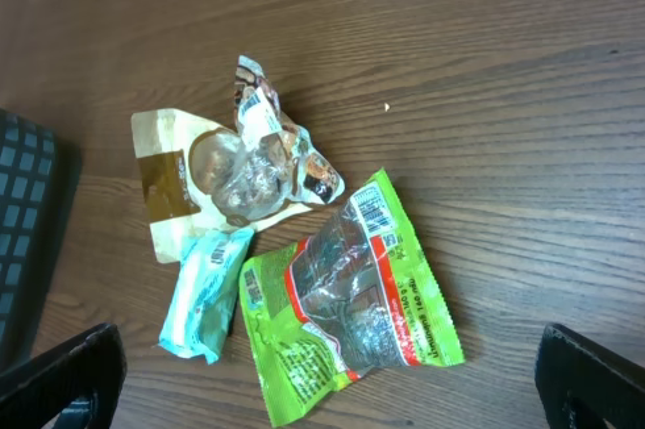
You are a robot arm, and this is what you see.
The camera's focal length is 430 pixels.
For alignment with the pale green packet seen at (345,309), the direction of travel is right.
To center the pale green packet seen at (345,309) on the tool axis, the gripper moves 1.2 centimetres right and 13.5 centimetres down.
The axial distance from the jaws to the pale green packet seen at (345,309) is 17.2 centimetres.
